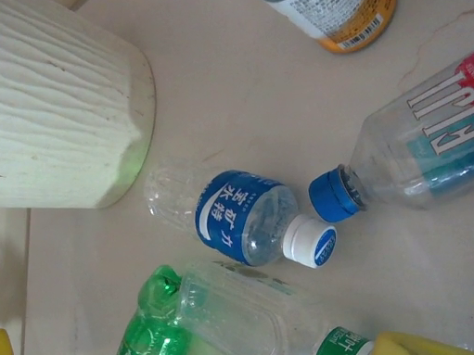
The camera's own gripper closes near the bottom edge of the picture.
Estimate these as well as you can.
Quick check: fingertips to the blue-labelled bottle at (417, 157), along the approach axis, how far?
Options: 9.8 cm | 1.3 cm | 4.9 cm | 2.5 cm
9.8 cm
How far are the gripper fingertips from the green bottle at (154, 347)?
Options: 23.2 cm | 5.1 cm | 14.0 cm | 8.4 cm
23.2 cm
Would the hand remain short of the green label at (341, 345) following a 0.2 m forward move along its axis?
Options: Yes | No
No
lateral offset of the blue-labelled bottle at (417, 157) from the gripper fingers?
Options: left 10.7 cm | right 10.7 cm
right 10.7 cm
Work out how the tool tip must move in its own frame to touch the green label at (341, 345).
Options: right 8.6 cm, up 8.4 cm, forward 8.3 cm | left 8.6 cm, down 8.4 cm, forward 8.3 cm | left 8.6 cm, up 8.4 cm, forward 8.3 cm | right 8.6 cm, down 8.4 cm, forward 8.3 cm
right 8.6 cm, down 8.4 cm, forward 8.3 cm
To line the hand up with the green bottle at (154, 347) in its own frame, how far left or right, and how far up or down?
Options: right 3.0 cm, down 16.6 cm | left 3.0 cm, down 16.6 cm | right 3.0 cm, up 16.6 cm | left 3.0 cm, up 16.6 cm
left 3.0 cm, down 16.6 cm
